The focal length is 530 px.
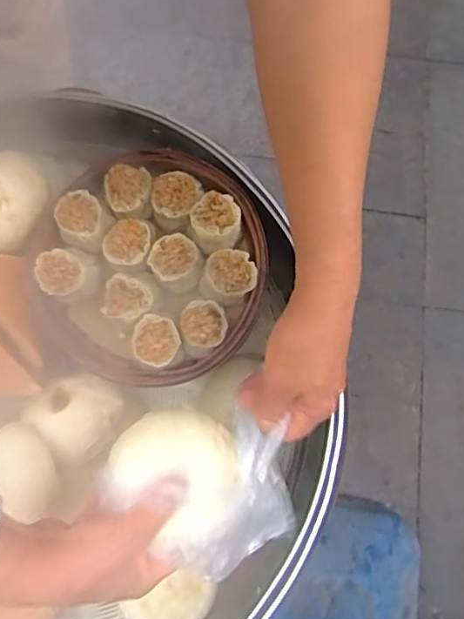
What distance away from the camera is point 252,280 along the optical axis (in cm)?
42.2

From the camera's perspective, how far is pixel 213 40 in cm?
128.7

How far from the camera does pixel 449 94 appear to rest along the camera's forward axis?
4.130 feet

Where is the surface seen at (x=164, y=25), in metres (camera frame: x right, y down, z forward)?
(-0.176, -0.736, 1.306)

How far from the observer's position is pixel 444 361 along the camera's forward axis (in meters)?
1.126

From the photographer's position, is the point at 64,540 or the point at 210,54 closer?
the point at 64,540

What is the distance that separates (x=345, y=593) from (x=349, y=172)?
29.96 inches

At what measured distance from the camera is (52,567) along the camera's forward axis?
33.9 centimetres

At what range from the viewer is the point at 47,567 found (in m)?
0.338

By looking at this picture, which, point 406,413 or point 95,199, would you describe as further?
point 406,413

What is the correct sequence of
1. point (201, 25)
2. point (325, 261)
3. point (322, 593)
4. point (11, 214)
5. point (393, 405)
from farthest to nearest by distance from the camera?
point (201, 25) > point (393, 405) > point (322, 593) > point (11, 214) > point (325, 261)

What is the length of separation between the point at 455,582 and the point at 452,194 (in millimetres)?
797

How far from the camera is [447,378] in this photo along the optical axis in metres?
1.121

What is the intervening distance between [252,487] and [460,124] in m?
1.153

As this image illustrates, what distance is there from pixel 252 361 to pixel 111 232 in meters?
0.205

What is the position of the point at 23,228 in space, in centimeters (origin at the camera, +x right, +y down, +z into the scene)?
(-19.1, -7.4, 46.7)

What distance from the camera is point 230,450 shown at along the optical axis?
0.398 m

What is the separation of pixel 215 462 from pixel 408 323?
33.33 inches

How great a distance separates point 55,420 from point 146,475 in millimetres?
132

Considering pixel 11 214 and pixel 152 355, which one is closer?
pixel 152 355

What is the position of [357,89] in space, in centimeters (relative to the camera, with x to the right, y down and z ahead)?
(6.5, -11.5, 26.9)

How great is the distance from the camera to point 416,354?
44.43 inches

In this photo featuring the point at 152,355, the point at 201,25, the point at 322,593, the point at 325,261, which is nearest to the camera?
the point at 325,261
